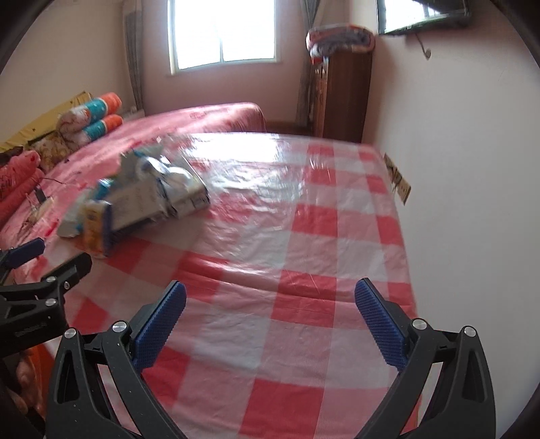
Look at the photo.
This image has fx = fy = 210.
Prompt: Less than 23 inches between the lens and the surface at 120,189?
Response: yes

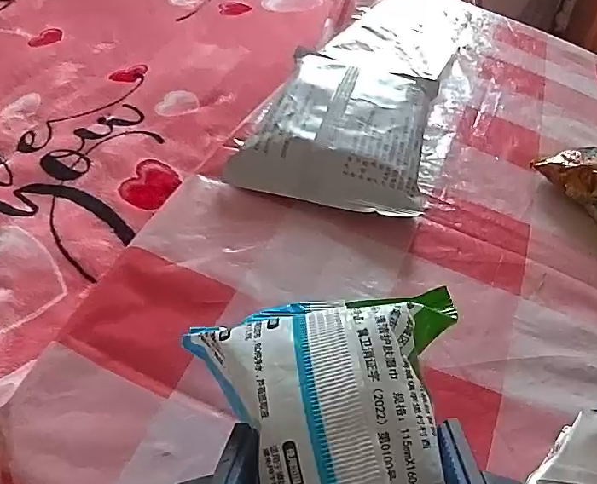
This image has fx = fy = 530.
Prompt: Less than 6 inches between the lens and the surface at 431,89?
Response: no

